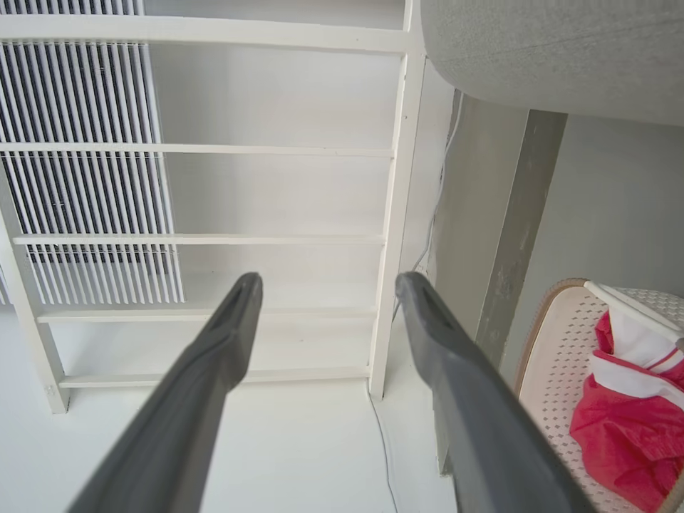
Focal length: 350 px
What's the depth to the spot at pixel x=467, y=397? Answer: 2.8 inches
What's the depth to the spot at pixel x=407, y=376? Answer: 39.9 inches
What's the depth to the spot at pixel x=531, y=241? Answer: 27.1 inches
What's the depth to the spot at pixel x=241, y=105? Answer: 34.6 inches
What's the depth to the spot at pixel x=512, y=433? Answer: 2.5 inches
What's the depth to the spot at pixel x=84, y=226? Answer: 28.8 inches
